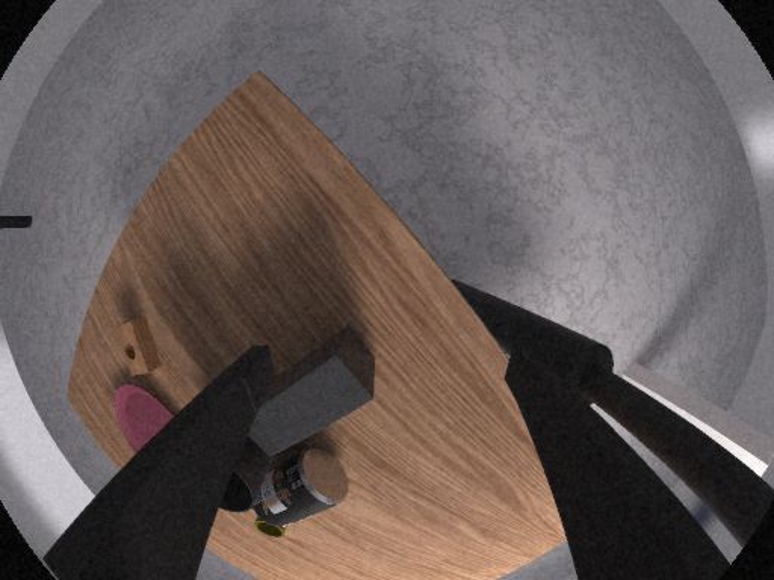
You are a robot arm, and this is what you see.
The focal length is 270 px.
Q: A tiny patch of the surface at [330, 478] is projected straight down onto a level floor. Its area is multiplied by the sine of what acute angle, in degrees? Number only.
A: 0
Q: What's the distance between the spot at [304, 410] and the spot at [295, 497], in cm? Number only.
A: 12.7
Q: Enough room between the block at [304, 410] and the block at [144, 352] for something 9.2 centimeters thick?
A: Yes.
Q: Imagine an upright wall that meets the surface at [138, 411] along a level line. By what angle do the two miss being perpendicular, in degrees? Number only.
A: 0
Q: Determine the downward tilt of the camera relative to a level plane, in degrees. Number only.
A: 82
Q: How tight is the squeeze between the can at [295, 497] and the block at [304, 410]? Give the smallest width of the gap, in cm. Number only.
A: 3.5
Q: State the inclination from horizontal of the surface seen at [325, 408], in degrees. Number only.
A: 0
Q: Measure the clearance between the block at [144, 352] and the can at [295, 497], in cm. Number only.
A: 18.7
